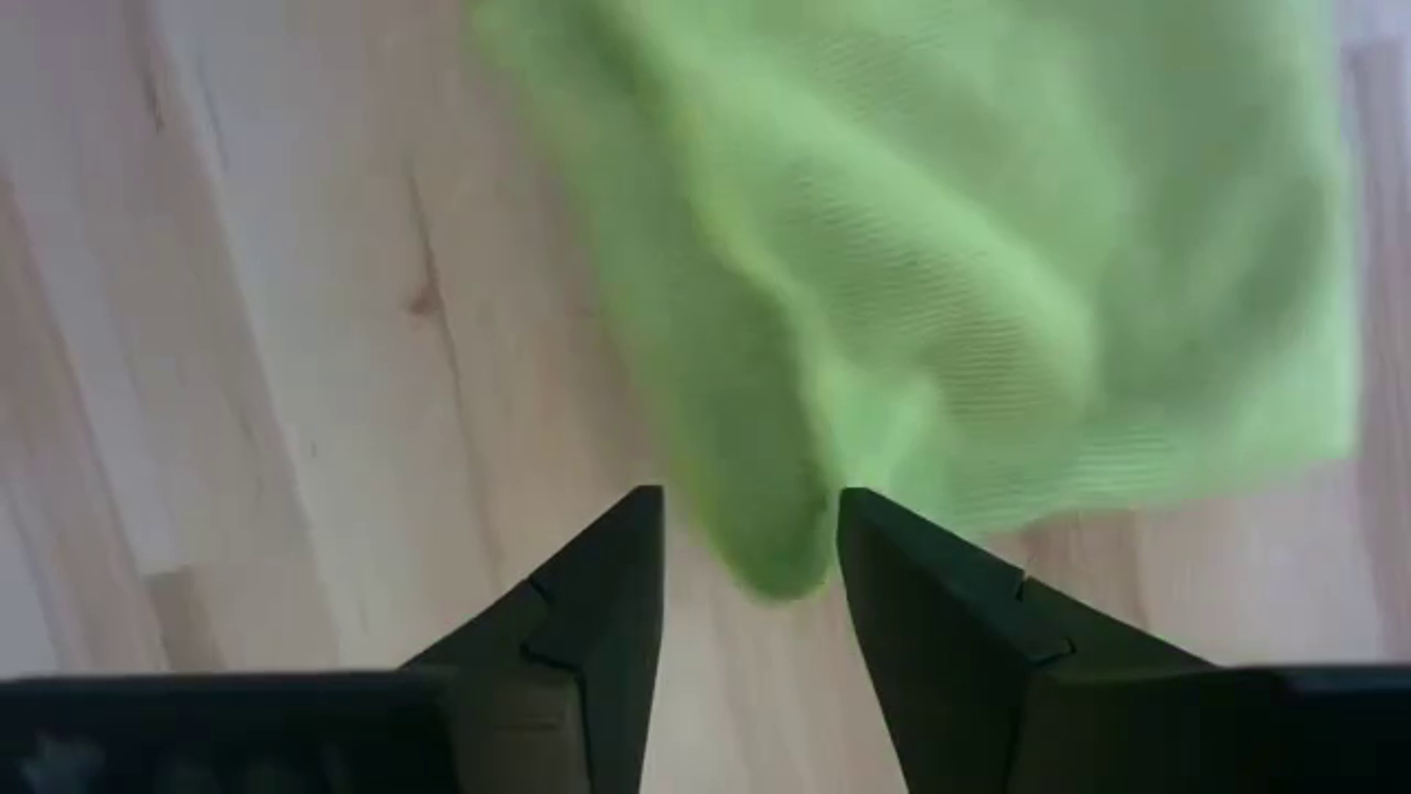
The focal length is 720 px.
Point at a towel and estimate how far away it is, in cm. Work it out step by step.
Position in the image: (971, 265)
Edge pixels: (605, 299), (1354, 299)
Span in the image = 1354 - 605 = 749 px
True span ~ 16.0 cm
Distance from the camera = focal length * true span / span in the image = 720 * 16.0 / 749 = 15.4 cm
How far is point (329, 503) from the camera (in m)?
0.169
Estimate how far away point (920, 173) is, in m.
0.148
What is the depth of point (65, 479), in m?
0.168
